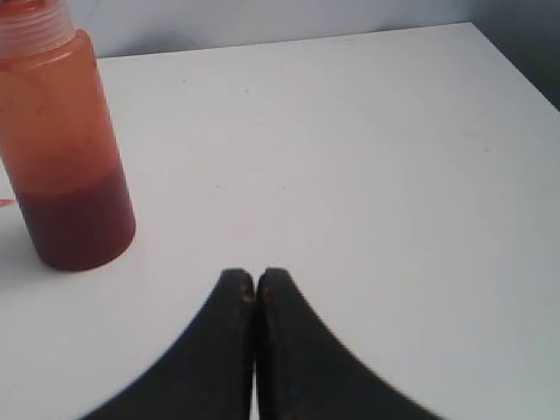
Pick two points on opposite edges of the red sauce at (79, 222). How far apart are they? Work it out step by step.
Actual size ≈ 6.6 cm
Endpoints: (32, 235), (131, 209)
Apparent size = √((131 − 32)² + (235 − 209)²) = 102 px
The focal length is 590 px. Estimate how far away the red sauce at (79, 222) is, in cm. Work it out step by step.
Depth = focal length × actual size / apparent size = 590 × 6.6 / 102 = 38.2 cm
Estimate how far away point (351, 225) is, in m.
0.414
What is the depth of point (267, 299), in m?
0.101
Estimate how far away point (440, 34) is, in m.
0.689
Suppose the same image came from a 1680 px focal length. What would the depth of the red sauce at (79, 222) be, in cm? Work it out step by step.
Depth = focal length × actual size / apparent size = 1680 × 6.6 / 102 = 108.7 cm
